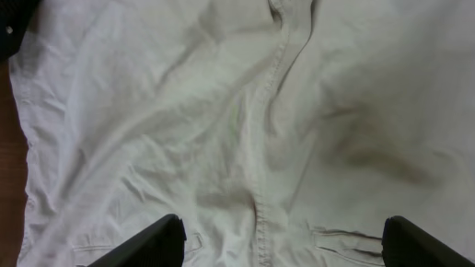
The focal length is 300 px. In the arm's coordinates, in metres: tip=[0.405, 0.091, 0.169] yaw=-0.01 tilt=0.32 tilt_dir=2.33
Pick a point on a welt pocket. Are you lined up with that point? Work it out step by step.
Welt pocket: at (355, 247)
Spot straight below the gripper: (328, 122)
Offset right in the picture ≈ 0.030 m
Offset up in the picture ≈ -0.118 m
Picture right, in the arm's axes = (cos(yaw), sin(yaw)) = (cos(-0.01), sin(-0.01)) = (1.000, -0.010)
Picture up, in the arm's axes = (-sin(yaw), cos(yaw)) = (0.010, 1.000)
Move = offset right × picture right + offset up × picture up = 0.030 × (1.000, -0.010) + (-0.118) × (0.010, 1.000) = (0.029, -0.118) m
Target = tip + move = (0.405, 0.091) + (0.029, -0.118) = (0.434, -0.027) m
Length of the move = √(0.029² + (-0.118)²) = 0.122 m
Lined up (within 0.02 m)? 0.122 ≥ 0.02, so no
